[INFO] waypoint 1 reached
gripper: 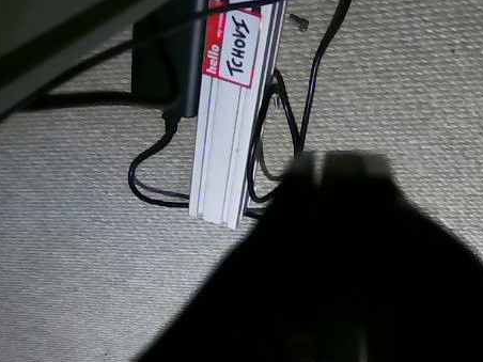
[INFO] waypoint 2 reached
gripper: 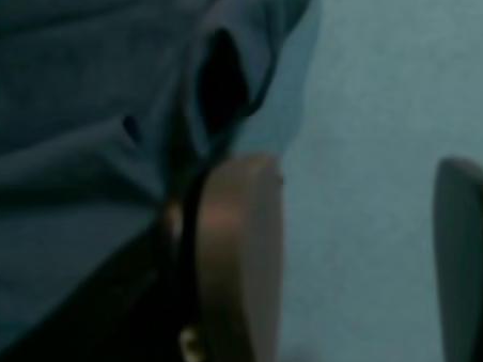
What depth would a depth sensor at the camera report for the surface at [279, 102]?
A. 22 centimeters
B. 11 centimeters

A

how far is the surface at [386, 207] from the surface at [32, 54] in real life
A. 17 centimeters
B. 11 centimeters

A

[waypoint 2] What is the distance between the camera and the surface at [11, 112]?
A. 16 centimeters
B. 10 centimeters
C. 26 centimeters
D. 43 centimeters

C

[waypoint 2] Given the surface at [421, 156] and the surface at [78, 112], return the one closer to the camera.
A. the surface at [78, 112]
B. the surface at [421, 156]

B

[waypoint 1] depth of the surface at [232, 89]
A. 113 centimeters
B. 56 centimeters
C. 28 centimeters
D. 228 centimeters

B

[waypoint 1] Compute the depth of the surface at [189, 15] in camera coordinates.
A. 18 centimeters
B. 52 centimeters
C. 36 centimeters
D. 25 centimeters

B

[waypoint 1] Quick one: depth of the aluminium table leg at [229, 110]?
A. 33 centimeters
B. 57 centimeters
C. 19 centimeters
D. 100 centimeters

B

